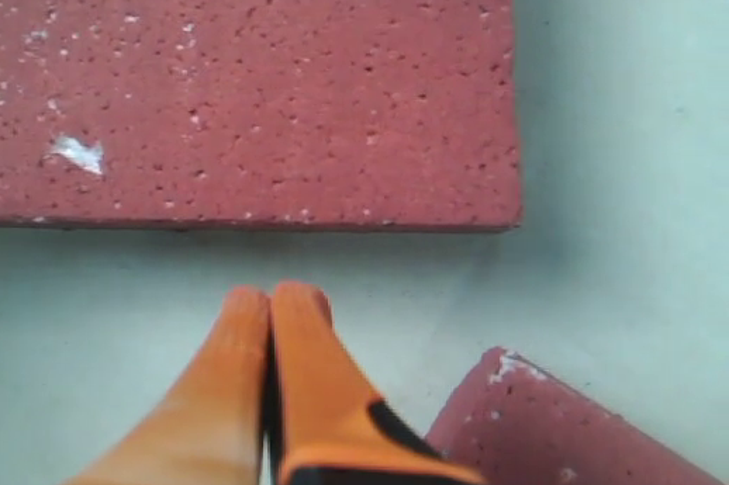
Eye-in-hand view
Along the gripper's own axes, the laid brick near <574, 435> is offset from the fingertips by 7 cm to the right, 4 cm down and 3 cm forward.
